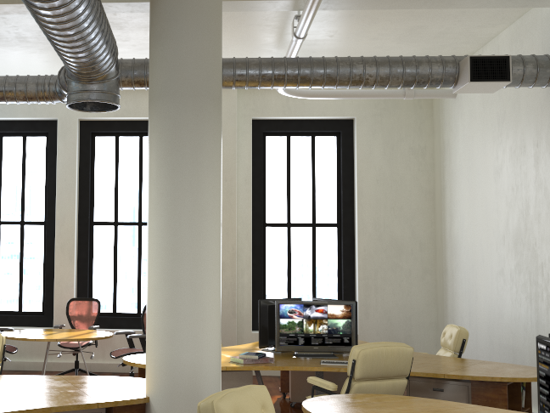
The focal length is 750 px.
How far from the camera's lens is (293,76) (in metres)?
7.75

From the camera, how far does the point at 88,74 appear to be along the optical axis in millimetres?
6578

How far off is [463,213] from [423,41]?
96.6 inches

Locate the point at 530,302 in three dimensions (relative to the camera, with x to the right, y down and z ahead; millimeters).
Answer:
(2697, 1026, 8681)

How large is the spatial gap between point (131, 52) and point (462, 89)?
13.9 ft

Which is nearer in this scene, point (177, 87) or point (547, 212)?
point (177, 87)

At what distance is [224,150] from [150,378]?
22.3ft

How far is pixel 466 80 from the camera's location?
770cm

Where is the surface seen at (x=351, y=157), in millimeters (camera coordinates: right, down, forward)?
(1163, -762, 12132)

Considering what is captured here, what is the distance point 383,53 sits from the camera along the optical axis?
10.3 metres

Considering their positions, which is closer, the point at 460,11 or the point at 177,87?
the point at 177,87

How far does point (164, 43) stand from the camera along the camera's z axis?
202 inches

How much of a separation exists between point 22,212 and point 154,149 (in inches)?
288

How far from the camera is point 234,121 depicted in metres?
11.6

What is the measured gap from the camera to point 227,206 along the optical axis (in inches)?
451

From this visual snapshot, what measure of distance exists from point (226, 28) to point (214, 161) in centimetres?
420

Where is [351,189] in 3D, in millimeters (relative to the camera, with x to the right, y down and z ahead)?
(1159, -271, 12090)

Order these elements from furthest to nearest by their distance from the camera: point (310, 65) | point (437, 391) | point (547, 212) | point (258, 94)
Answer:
1. point (258, 94)
2. point (547, 212)
3. point (310, 65)
4. point (437, 391)

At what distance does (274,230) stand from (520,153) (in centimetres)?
1103

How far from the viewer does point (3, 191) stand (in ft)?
55.4

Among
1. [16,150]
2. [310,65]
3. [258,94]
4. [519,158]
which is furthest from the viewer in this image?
[16,150]

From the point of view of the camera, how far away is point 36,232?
677 inches

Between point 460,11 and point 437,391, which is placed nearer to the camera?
point 437,391
